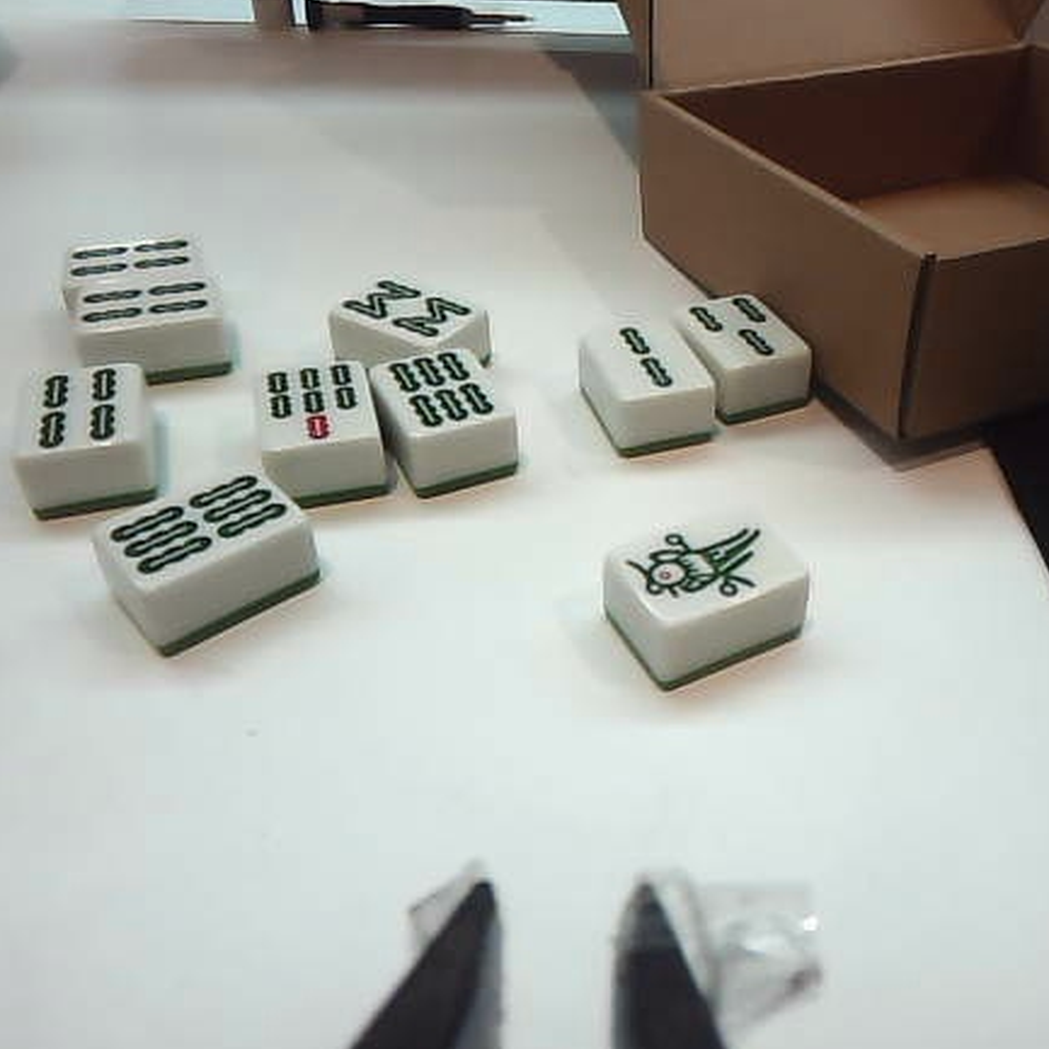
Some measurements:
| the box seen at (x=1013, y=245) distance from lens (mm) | 306 |
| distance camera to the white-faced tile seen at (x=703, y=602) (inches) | 10 |
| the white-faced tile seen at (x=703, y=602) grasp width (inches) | 2 |
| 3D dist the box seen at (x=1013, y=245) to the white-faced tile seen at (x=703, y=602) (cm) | 14 |
